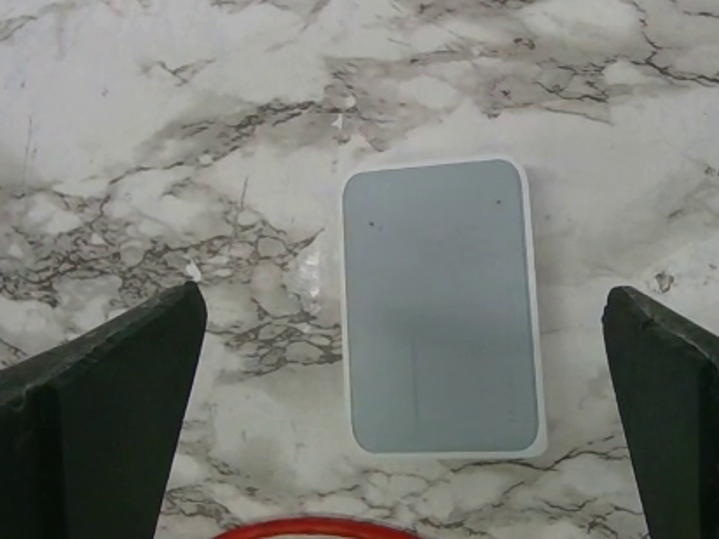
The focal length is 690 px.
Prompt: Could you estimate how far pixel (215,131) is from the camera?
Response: about 29.3 cm

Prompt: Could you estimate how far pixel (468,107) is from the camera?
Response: about 26.0 cm

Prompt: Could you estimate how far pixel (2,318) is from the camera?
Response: about 32.0 cm

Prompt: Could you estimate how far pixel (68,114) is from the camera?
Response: about 31.5 cm

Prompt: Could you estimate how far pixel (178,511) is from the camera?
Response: about 28.9 cm

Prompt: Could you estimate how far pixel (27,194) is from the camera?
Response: about 31.9 cm

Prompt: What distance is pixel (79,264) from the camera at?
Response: about 30.9 cm

